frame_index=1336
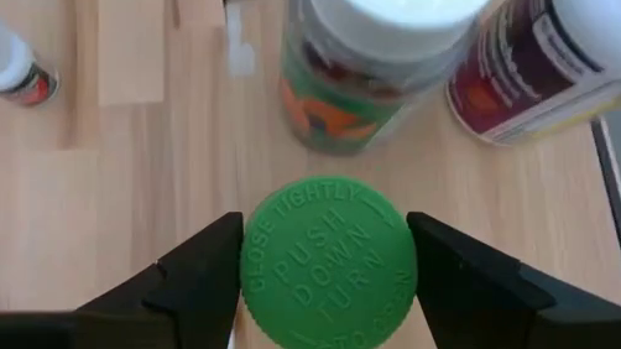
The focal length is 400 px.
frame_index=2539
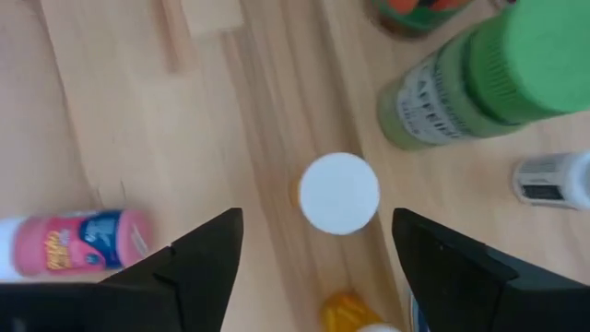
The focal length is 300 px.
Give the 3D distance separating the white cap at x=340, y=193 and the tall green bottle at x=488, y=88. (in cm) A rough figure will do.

A straight line from the white cap at x=340, y=193 to the tall green bottle at x=488, y=88 would be 8 cm long.

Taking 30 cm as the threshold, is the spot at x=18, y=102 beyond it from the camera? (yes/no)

No.

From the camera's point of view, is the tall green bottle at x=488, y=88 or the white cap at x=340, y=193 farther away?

When the white cap at x=340, y=193 and the tall green bottle at x=488, y=88 are compared by camera distance, the farther is the white cap.

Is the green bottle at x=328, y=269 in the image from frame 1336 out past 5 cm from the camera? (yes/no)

Yes.

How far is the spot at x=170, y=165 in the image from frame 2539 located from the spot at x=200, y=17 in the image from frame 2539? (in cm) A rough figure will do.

The actual distance between the spot at x=170, y=165 in the image from frame 2539 and the spot at x=200, y=17 in the image from frame 2539 is close to 11 cm.

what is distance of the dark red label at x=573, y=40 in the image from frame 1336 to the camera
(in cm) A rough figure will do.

In camera coordinates, the dark red label at x=573, y=40 in the image from frame 1336 has a depth of 13 cm.

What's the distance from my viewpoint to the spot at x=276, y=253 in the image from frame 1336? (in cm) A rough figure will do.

The z-distance from the camera to the spot at x=276, y=253 in the image from frame 1336 is 9 cm.

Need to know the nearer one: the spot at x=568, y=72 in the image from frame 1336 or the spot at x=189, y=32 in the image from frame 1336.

Comparing how far the spot at x=568, y=72 in the image from frame 1336 and the spot at x=189, y=32 in the image from frame 1336 are from the camera, the nearer is the spot at x=568, y=72 in the image from frame 1336.

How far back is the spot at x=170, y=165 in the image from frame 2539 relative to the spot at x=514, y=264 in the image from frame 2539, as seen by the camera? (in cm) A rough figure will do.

Behind the spot at x=514, y=264 in the image from frame 2539, at a greater camera distance, sits the spot at x=170, y=165 in the image from frame 2539, by 15 cm.

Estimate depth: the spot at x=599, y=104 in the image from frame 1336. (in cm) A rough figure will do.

The spot at x=599, y=104 in the image from frame 1336 appears at a camera distance of 15 cm.

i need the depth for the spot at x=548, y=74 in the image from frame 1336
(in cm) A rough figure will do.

The spot at x=548, y=74 in the image from frame 1336 sits 15 cm from the camera.

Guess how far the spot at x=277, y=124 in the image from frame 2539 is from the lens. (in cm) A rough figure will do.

Relative to the camera, the spot at x=277, y=124 in the image from frame 2539 sits at a depth of 22 cm.

